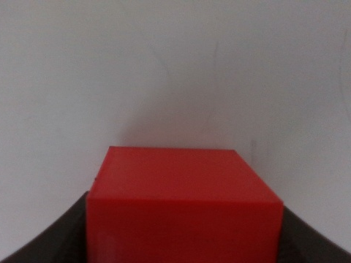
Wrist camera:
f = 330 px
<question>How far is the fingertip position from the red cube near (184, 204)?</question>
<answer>1.4 in</answer>
